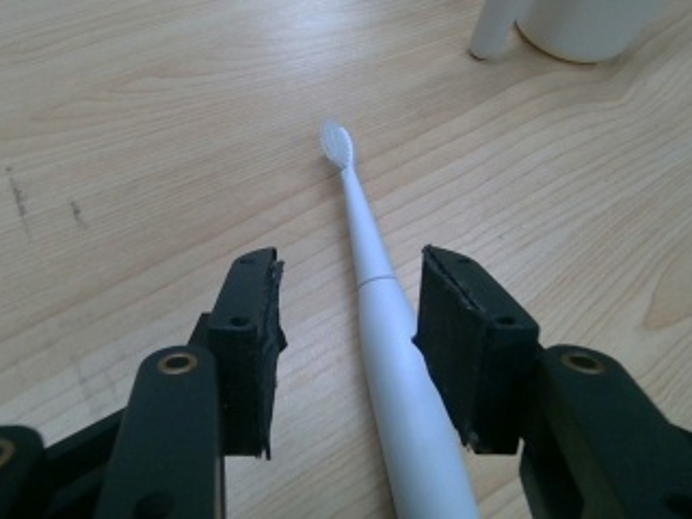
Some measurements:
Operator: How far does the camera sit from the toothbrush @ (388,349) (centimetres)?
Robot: That's 16.6 cm.
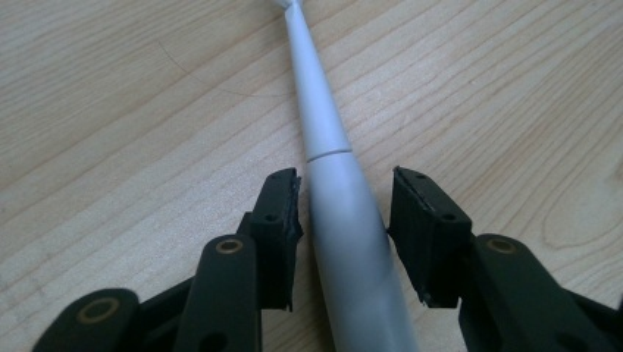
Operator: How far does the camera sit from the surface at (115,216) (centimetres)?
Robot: That's 11.2 cm.
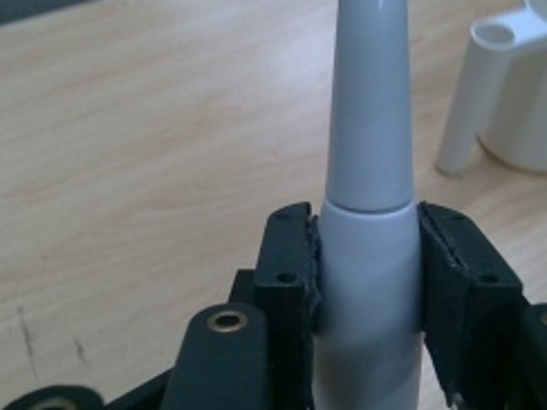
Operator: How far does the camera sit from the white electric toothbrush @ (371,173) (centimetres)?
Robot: That's 8.5 cm.
